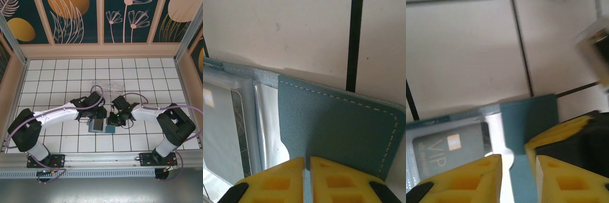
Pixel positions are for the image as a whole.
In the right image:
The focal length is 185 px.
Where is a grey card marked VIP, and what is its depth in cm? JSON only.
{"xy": [447, 146], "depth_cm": 13.9}
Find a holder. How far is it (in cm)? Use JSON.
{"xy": [529, 114], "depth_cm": 17.5}
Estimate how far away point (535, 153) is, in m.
0.14
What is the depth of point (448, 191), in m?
0.06
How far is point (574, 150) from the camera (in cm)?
11.4
